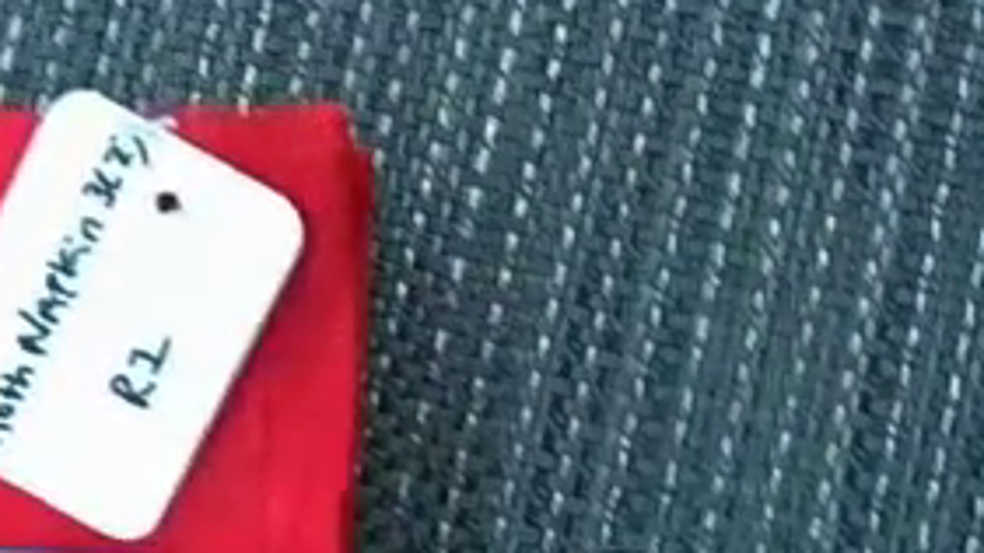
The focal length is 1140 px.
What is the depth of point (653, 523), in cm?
16.0
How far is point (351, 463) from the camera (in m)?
0.147
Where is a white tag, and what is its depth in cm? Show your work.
Location: (113, 316)
Opposite edges: (18, 489), (190, 144)
Size in pixels = sqrt((190 - 18)^2 + (489 - 144)^2) = 385 px
True size ≈ 5.0 cm
Distance from the camera = focal length * true size / size in pixels = 1140 * 5.0 / 385 = 14.8 cm
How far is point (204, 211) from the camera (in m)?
0.141
